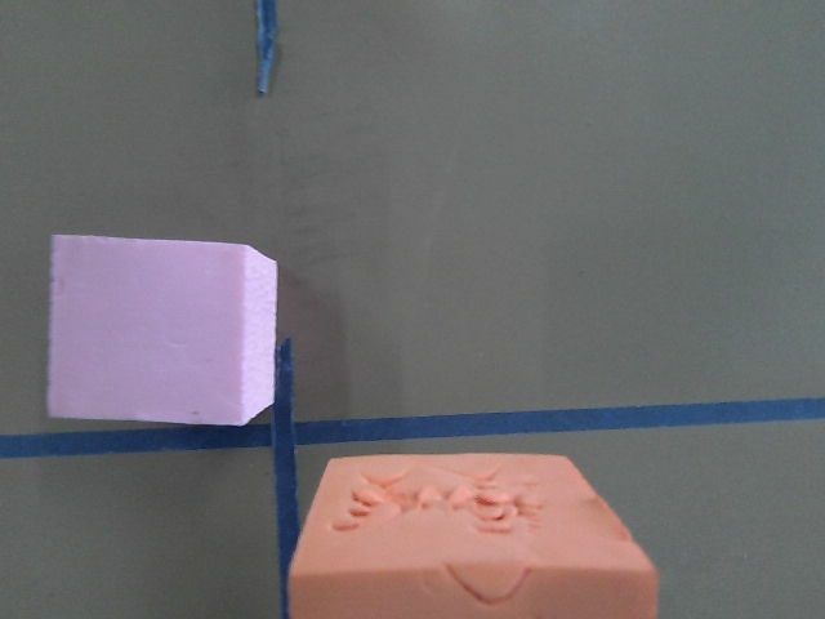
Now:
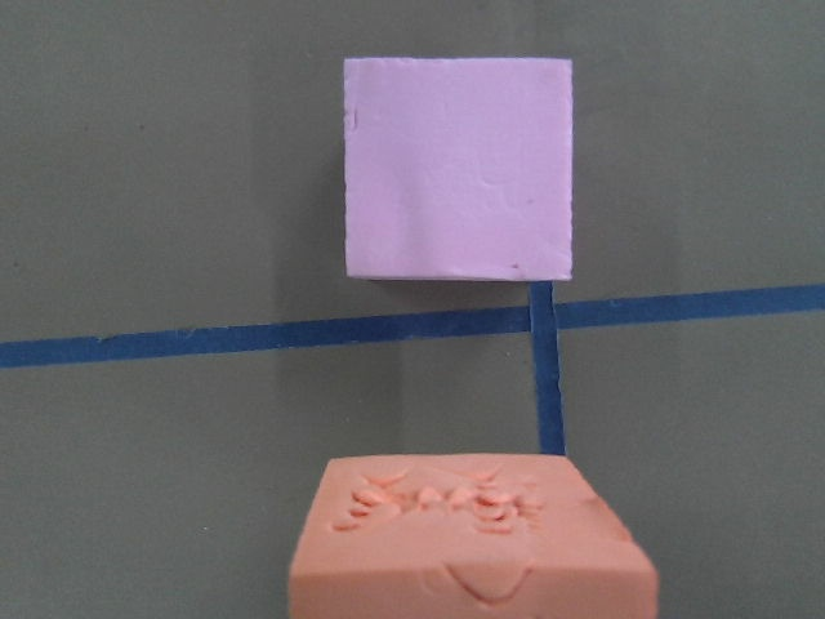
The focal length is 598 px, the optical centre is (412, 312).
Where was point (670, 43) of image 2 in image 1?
[398, 203]
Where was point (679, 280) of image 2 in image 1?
[403, 404]
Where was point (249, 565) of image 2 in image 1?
out of view
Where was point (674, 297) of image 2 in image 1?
[398, 419]
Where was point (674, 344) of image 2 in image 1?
hidden
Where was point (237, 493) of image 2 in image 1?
out of view
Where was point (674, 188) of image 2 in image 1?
[399, 326]
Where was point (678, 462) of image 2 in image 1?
hidden
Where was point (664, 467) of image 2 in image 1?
hidden
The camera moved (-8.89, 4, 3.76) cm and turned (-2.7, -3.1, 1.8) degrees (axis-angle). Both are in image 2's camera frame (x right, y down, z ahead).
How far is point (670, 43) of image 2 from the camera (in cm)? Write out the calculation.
Same point in image 1: (398, 203)
Lens distortion: small
Without the rotation = (398, 203) rotated by (2.7, 3.1, -1.8) degrees = (426, 174)
Disparity in x = 426 - 670 = -244 px
Pixels from centre = 426 - 412 = 14 px
Depth = (focal length × move right - pixels from centre × move ahead) / disparity = (598 × (-8.89) - 14 × 3.76) / (-244) = (-5316.22 - 52.64) / (-244) = -5368.86 / (-244) = 22.0 cm
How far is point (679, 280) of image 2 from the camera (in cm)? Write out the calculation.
Same point in image 1: (403, 404)
Lens distortion: small
Without the rotation = (403, 404) rotated by (2.7, 3.1, -1.8) degrees = (438, 375)
Disparity in x = 438 - 679 = -241 px
Pixels from centre = 438 - 412 = 26 px
Depth = (focal length × move right - pixels from centre × move ahead) / disparity = (598 × (-8.89) - 26 × 3.76) / (-241) = (-5316.22 - 97.76) / (-241) = -5413.98 / (-241) = 22.5 cm
